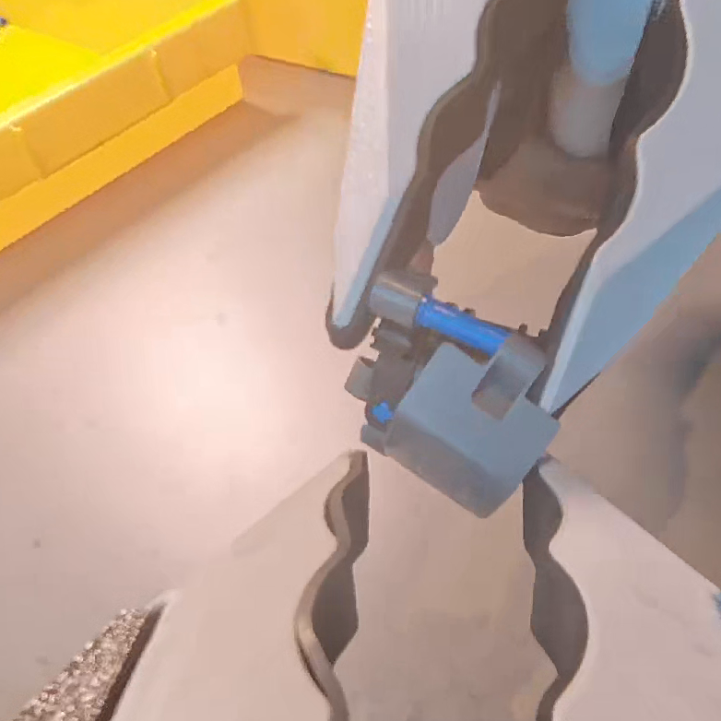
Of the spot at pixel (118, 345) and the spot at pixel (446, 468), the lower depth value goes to the spot at pixel (446, 468).
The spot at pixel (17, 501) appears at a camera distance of 10.8 inches.
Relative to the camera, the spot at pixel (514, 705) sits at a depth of 7.0 inches.
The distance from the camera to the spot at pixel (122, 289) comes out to 14.2 inches.
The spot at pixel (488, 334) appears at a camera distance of 4.9 inches.
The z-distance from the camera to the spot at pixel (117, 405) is 11.9 inches.
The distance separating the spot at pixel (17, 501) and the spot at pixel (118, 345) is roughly 3.2 inches.
